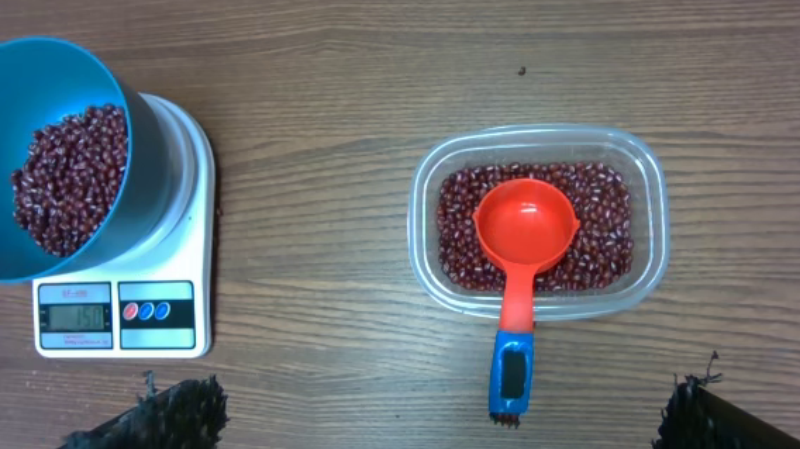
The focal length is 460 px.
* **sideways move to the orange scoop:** Right 0.052 metres.
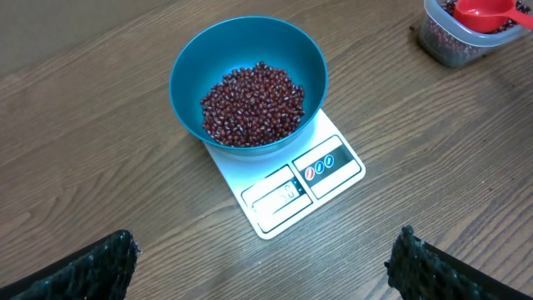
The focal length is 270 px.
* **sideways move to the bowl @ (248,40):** Left 0.024 metres.
